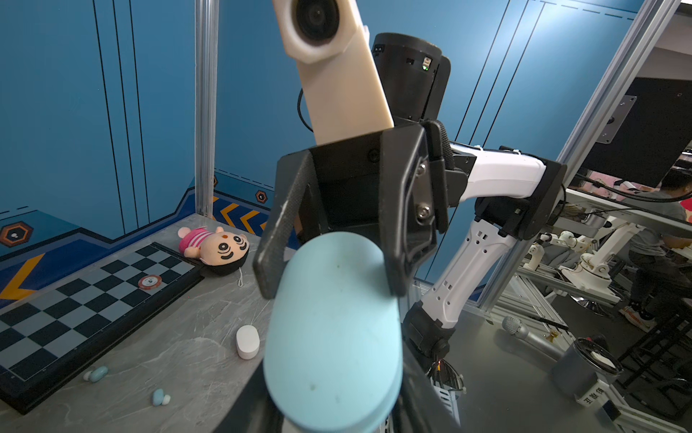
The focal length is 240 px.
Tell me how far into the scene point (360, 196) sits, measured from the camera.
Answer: 150 millimeters.
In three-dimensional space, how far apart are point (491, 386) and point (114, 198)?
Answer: 989 millimeters.
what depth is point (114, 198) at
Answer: 607 millimeters.
